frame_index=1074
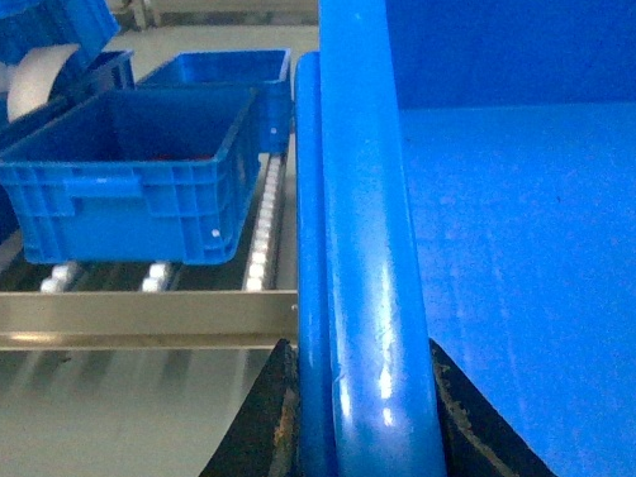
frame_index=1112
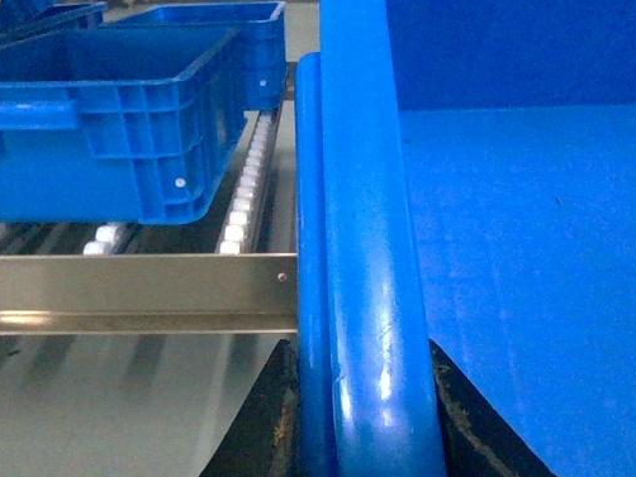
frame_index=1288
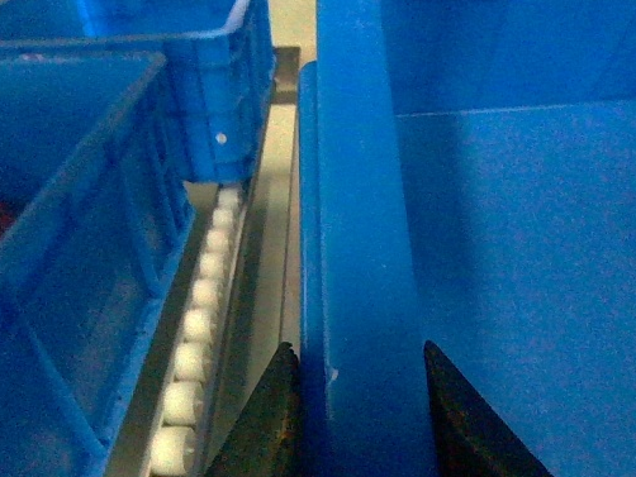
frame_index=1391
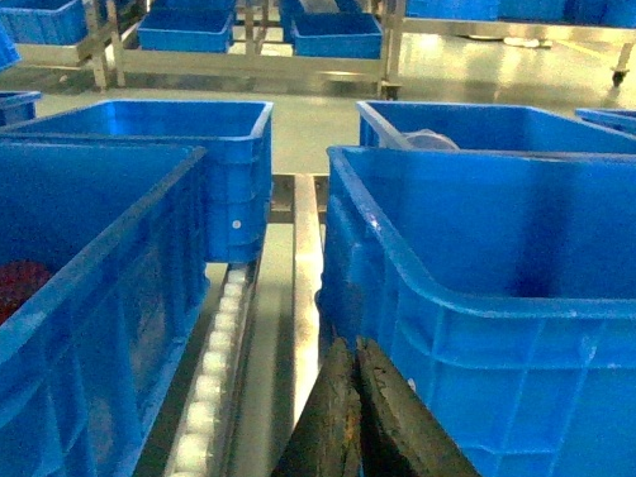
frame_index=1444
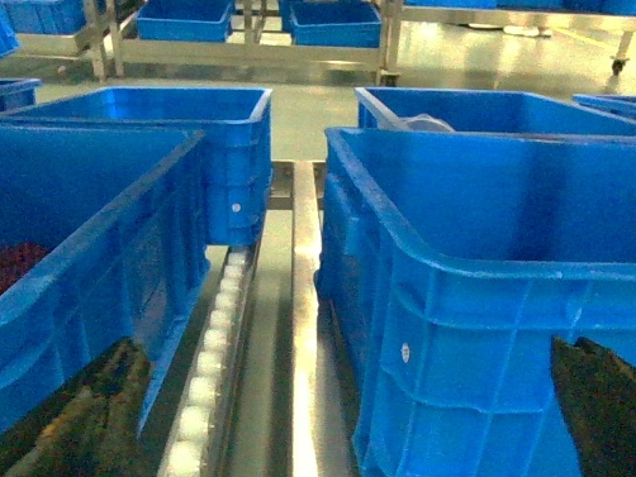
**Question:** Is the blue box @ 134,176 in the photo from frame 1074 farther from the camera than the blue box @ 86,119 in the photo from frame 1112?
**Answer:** yes

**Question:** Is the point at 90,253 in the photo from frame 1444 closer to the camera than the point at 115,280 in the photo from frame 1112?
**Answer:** yes

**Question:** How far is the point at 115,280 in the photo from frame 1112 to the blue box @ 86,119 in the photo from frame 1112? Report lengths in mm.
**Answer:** 164 mm

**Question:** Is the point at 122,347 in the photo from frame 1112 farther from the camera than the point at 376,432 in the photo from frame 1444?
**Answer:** yes

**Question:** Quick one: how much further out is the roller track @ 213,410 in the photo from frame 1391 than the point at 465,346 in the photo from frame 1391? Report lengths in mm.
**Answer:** 195 mm

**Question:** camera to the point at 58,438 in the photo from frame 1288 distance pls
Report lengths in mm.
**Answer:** 270 mm

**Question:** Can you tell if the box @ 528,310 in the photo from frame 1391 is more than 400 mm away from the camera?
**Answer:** no

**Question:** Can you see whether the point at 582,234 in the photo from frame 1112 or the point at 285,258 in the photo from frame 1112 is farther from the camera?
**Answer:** the point at 285,258 in the photo from frame 1112

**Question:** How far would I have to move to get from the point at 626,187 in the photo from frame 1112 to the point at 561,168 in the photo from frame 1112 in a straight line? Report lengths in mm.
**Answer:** 35 mm

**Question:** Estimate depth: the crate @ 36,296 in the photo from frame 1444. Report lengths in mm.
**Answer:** 205 mm

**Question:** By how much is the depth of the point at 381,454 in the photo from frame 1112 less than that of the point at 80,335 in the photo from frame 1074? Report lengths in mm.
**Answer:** 636 mm

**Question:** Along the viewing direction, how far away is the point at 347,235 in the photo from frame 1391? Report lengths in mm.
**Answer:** 335 mm

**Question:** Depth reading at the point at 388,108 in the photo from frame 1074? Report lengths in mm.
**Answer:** 105 mm

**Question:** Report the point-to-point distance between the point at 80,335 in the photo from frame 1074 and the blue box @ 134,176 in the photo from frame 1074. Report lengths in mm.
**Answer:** 242 mm

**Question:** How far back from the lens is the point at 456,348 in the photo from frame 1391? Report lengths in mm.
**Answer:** 217 mm

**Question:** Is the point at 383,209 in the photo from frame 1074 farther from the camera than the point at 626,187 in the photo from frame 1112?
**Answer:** no

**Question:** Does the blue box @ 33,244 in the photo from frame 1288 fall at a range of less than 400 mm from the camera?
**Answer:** yes

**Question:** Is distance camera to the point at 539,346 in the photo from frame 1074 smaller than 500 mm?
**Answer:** yes

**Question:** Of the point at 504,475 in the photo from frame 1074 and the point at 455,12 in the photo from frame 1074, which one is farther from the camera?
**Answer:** the point at 455,12 in the photo from frame 1074

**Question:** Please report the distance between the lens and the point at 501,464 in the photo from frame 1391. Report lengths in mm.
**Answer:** 243 mm

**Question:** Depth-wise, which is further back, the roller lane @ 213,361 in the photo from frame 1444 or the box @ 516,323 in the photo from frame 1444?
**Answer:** the roller lane

